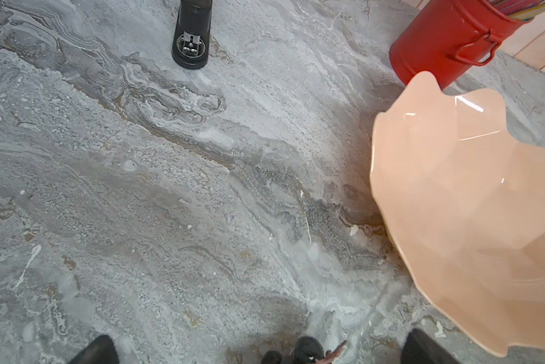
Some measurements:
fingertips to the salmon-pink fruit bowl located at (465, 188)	345 mm.
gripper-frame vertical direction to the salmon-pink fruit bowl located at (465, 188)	Down.
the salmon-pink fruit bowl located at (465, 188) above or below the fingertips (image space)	Above.
